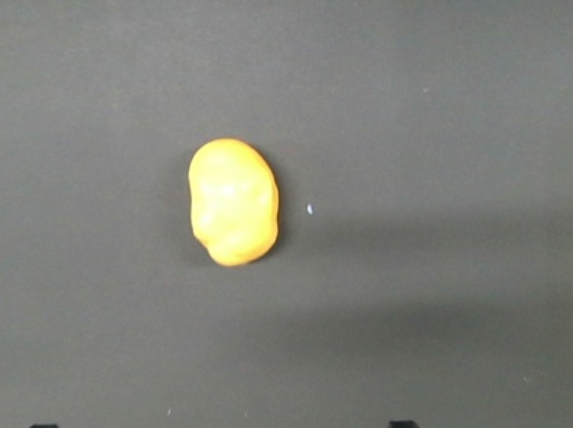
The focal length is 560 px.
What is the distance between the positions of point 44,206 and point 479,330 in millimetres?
368

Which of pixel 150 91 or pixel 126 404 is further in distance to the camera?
pixel 126 404

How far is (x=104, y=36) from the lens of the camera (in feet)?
1.39

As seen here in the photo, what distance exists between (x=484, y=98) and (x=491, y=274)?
0.14 metres

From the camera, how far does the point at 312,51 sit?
42.5 cm

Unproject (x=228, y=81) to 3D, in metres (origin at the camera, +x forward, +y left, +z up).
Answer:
(0.428, 0.044, 0.100)

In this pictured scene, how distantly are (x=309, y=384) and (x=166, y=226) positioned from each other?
178 millimetres

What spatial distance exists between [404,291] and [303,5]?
0.23 metres

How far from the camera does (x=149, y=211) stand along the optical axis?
44.3cm

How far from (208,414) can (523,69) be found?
373 millimetres

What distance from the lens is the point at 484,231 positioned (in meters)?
0.45

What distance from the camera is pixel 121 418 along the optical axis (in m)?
0.47

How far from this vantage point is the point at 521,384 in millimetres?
468

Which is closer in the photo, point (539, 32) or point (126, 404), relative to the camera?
point (539, 32)

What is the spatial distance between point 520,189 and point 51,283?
383mm

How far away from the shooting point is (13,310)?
455 mm

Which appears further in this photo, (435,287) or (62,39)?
(435,287)

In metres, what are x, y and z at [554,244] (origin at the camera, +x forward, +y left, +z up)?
(0.449, -0.212, -0.025)

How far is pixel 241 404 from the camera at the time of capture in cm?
47.0

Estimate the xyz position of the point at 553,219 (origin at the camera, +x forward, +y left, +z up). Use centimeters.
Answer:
(44.6, -20.8, -0.5)

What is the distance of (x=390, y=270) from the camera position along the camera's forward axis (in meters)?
0.45
